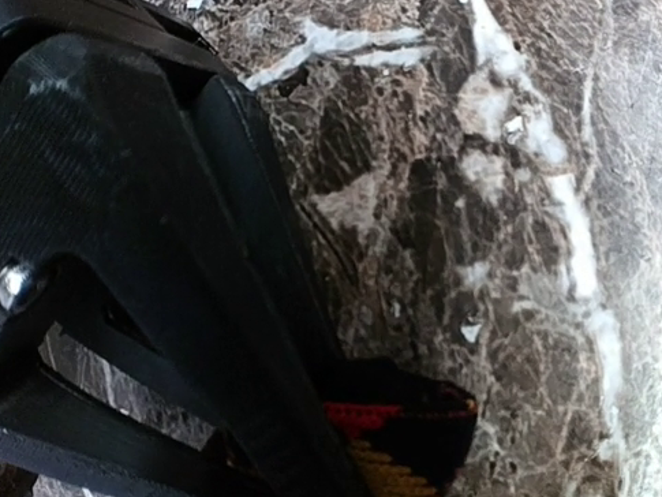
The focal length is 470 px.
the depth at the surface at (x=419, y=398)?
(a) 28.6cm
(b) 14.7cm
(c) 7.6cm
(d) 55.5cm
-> (c) 7.6cm
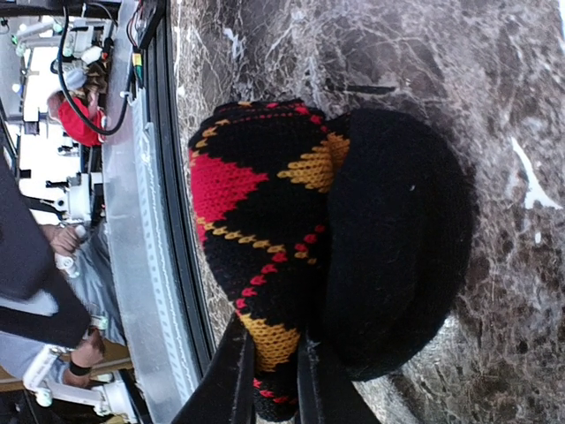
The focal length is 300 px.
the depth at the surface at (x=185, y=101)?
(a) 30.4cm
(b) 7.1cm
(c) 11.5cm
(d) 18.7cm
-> (d) 18.7cm
